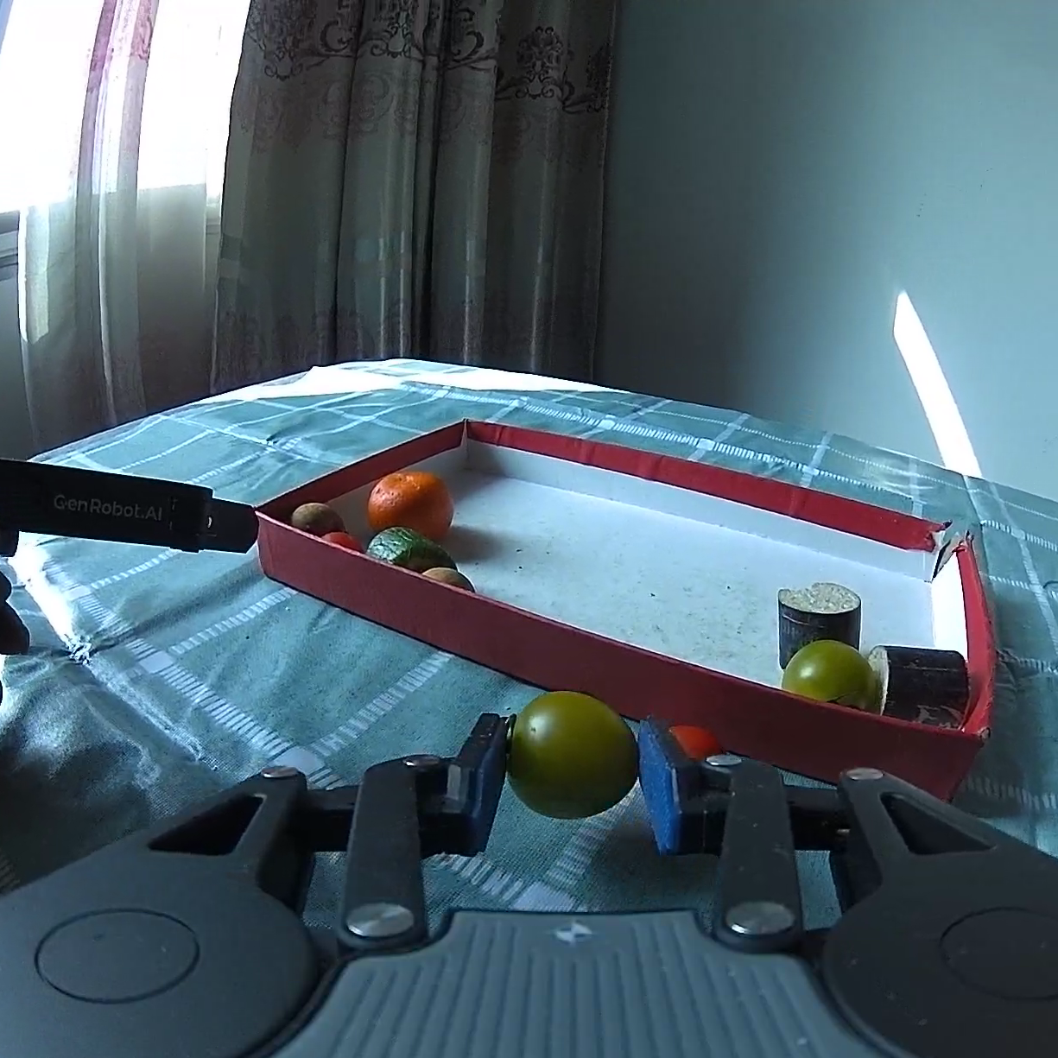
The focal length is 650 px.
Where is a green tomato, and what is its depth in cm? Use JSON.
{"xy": [575, 762], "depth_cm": 13.4}
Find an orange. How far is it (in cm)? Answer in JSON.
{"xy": [412, 501], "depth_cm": 30.8}
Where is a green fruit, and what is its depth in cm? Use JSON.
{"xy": [829, 668], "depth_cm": 20.5}
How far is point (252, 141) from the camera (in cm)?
73.9
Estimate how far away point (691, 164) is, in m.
1.107
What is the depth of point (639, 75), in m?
1.090
